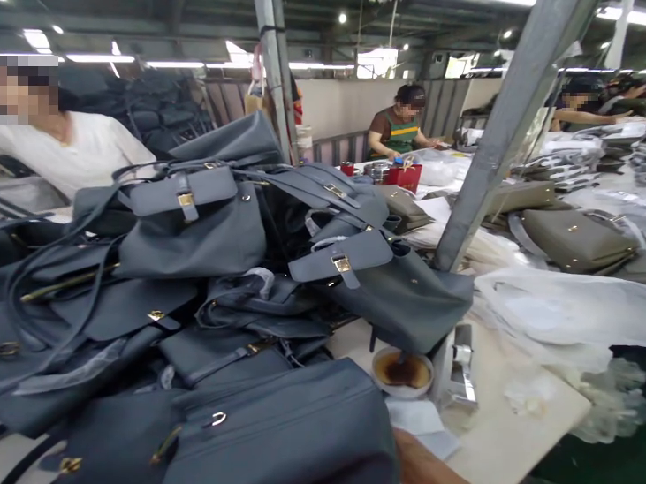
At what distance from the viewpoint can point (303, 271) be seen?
0.499m

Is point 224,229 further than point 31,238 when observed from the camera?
No

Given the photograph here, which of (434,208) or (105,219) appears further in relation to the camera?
(434,208)

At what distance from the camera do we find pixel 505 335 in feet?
1.972

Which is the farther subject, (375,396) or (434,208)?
(434,208)

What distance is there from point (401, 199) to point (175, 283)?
70.9 cm

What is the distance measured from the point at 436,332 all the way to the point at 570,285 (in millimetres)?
434

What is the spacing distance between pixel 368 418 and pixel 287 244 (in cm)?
48.2

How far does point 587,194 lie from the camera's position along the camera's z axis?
47.29 inches

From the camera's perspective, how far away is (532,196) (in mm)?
891

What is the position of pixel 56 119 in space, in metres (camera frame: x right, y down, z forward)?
(-0.977, -0.598, 1.052)

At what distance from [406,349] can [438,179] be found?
1.295 metres

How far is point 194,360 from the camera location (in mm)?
469

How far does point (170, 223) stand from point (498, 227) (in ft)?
3.454

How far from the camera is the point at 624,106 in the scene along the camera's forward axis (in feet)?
7.773

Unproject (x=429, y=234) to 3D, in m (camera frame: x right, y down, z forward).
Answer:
(0.322, -0.032, 0.827)

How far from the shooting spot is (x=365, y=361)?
0.578 meters

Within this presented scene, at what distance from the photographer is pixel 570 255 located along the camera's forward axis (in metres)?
0.773

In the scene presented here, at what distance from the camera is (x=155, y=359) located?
50.5cm

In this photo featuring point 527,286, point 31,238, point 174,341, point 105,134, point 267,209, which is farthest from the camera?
point 105,134

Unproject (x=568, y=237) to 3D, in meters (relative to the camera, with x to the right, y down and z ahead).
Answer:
(0.721, -0.017, 0.784)

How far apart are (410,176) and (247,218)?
0.859m

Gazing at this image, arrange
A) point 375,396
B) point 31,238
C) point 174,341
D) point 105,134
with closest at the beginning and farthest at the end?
point 375,396 < point 174,341 < point 31,238 < point 105,134
